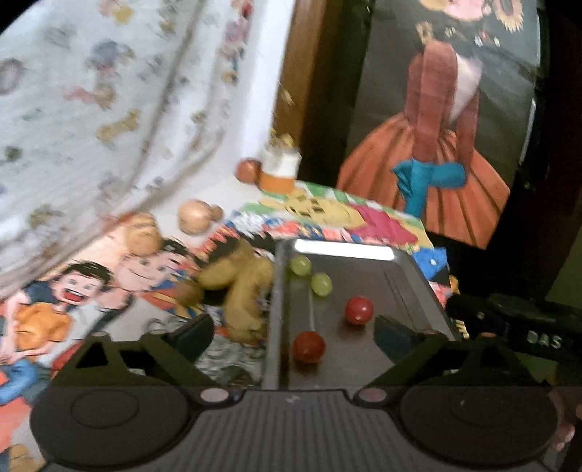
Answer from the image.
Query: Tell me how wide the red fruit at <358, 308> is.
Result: 2.8 centimetres
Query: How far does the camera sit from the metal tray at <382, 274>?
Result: 35.8 centimetres
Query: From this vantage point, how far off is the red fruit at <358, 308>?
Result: 26.1 centimetres
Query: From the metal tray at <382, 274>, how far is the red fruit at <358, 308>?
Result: 11.6 centimetres
